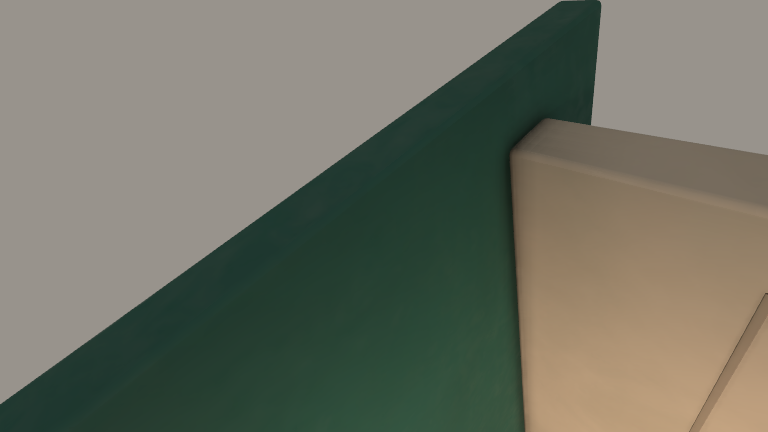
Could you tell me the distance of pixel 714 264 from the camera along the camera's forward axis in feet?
1.434

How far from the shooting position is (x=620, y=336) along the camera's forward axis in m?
0.609

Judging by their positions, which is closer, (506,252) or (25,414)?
(25,414)

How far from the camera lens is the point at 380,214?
0.409m

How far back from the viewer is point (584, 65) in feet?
2.081

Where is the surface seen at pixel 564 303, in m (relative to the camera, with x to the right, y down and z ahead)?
(0.292, 0.142, 0.655)

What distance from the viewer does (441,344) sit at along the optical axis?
0.597 m

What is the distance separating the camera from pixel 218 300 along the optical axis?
1.032 ft

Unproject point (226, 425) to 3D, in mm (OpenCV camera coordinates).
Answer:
(-138, 184, 355)

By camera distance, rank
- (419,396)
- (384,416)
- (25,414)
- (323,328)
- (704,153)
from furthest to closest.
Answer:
1. (419,396)
2. (384,416)
3. (704,153)
4. (323,328)
5. (25,414)

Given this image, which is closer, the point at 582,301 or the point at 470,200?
the point at 470,200

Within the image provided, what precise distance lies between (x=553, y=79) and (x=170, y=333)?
1.842 feet

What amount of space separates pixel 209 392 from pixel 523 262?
0.504 metres

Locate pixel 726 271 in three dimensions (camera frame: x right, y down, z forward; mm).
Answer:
(366, 59, 432)

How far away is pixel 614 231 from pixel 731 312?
14.6 cm

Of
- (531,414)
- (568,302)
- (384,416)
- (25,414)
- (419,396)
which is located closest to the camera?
(25,414)

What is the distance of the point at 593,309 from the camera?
2.018 ft

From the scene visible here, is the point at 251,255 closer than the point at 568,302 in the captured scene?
Yes

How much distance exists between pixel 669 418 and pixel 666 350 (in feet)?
0.562

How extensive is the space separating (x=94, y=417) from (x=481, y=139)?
0.448m

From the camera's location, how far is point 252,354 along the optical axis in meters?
0.350

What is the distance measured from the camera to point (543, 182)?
0.534 meters

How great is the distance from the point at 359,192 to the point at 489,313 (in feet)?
1.343
